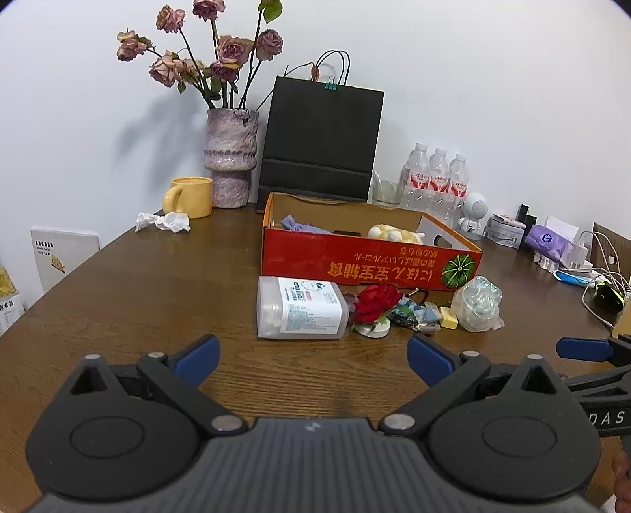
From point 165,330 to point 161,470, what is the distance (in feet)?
0.847

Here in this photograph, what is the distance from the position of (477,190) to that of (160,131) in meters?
0.958

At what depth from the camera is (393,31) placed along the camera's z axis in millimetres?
596

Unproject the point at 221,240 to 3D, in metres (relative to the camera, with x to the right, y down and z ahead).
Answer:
(-0.164, -0.043, 0.501)

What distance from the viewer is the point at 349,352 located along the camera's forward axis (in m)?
0.278

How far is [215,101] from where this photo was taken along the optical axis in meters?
0.605

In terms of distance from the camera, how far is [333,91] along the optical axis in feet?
1.933

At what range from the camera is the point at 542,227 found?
65.8 centimetres

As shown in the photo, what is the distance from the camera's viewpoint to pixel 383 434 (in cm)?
5.7

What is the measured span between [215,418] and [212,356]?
0.071 metres

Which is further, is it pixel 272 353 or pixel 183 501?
pixel 272 353

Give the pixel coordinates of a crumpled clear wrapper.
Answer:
(477, 304)

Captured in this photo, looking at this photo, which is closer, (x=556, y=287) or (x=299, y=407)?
(x=299, y=407)

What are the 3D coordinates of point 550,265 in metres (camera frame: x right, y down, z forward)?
(0.648, 0.004, 0.617)

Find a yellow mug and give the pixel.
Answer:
(189, 197)

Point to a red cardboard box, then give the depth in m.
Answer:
(371,264), 0.391 m

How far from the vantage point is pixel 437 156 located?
2.369ft

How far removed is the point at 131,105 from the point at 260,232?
1.977 feet

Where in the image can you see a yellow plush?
(394,235)

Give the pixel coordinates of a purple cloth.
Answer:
(302, 227)

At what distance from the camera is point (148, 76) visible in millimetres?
624

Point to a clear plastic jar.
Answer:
(300, 308)

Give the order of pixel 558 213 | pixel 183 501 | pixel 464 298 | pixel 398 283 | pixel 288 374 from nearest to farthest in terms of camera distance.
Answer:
pixel 183 501, pixel 288 374, pixel 464 298, pixel 398 283, pixel 558 213
